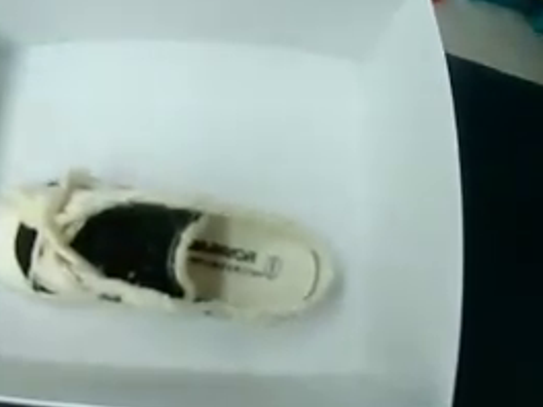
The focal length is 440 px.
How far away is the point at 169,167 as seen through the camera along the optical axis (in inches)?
13.79

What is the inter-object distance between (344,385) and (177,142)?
231mm

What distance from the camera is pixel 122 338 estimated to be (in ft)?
1.026

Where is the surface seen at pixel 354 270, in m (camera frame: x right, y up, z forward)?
(0.070, -0.054, 0.359)

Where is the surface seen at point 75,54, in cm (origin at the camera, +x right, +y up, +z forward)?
(-17.2, 14.8, 36.1)

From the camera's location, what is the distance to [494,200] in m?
0.405

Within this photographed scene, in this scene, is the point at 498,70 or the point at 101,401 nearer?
the point at 101,401

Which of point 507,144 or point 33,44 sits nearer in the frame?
point 33,44

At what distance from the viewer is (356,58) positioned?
402 mm

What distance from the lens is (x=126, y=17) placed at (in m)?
0.340

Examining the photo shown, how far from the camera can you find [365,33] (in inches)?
14.20

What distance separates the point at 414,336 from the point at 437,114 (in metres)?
0.142

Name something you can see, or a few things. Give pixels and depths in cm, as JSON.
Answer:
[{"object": "cream sneaker", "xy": [157, 253], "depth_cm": 26.0}]

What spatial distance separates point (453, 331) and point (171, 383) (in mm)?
176

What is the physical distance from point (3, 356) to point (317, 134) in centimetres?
32.7

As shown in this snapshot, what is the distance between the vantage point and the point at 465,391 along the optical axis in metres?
0.356

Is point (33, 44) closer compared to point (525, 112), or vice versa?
point (33, 44)

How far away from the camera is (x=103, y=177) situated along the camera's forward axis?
339 millimetres
